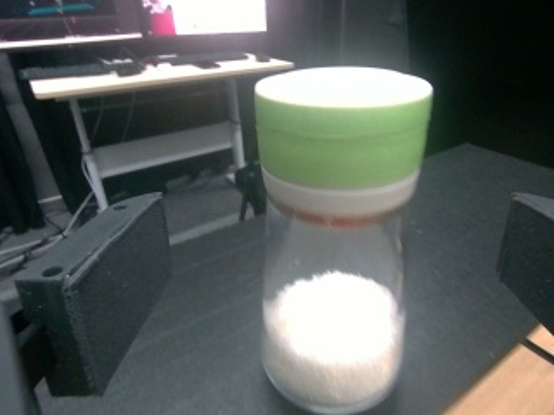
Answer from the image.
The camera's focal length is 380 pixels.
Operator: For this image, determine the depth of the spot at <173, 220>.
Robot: 1.88 meters.
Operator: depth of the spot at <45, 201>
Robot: 1.91 meters.
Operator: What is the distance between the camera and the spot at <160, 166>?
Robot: 2.17 meters.
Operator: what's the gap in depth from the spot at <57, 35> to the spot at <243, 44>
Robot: 0.28 meters.
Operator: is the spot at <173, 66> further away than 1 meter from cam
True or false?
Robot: True.
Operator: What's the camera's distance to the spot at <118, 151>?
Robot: 1.77 meters.
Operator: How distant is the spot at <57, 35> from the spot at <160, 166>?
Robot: 0.81 meters.
